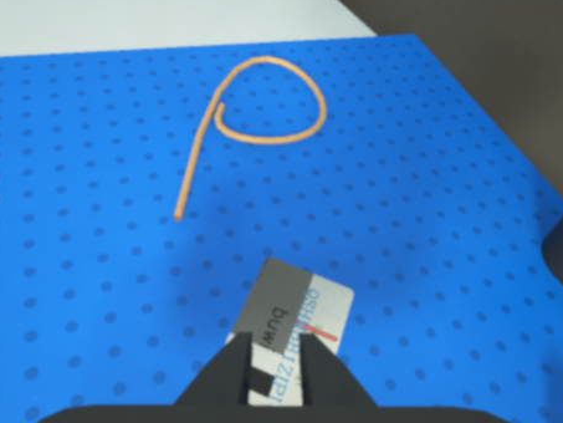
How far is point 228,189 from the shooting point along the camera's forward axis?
27.7 cm

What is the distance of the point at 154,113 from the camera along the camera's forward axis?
1.016 ft

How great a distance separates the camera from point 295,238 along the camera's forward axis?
10.31 inches

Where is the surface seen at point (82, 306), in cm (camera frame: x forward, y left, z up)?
(21.5, 10.0, -4.8)

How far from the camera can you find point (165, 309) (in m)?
0.22

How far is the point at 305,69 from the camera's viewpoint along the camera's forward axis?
37.4cm

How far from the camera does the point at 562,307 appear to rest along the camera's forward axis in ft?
0.86

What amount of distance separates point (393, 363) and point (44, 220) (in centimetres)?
20.7

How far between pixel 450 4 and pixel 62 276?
0.66 m

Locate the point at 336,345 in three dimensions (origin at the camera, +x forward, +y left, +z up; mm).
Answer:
(223, -28, -69)

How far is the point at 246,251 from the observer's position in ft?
0.82

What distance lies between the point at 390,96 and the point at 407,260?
16.6 cm

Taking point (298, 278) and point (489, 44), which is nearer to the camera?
point (298, 278)

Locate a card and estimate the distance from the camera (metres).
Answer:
(279, 325), 0.225 metres

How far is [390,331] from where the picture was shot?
0.23 meters

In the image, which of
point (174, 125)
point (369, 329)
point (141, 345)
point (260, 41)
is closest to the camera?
point (141, 345)

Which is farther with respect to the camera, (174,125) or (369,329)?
(174,125)

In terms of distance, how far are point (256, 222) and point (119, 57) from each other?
0.622ft
